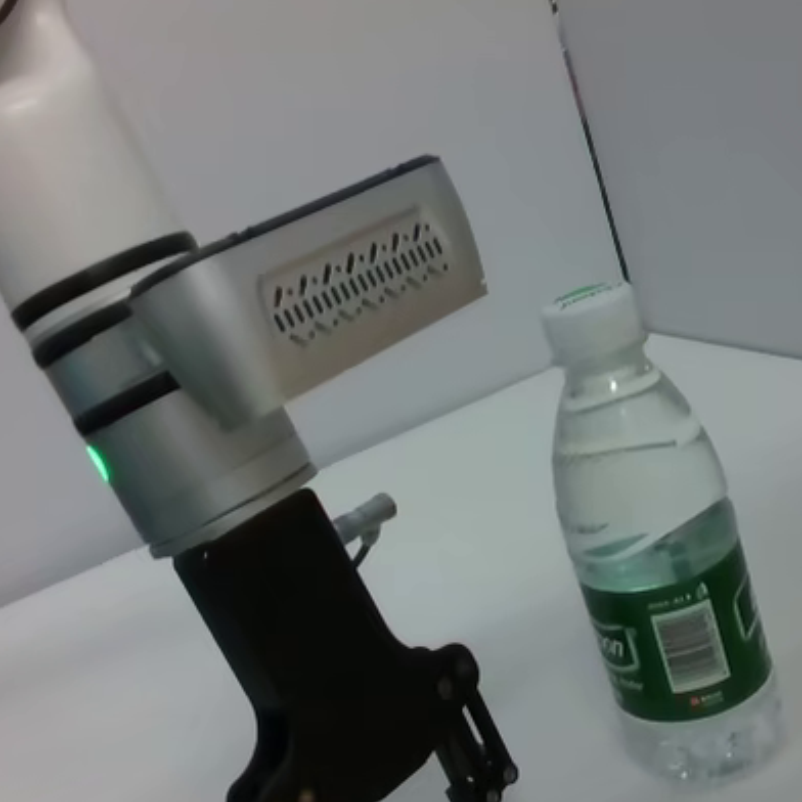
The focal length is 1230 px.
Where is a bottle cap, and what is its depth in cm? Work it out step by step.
Pixel: (592, 322)
Endpoints: (546, 336), (636, 309)
Apparent span = √((636 - 546)² + (336 - 309)²) = 94 px
Physical span ≈ 3.1 cm
Distance from the camera = focal length × physical span / apparent span = 1230 × 3.1 / 94 = 40.6 cm
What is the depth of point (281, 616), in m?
0.347
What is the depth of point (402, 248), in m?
0.336
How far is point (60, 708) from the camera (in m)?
0.673
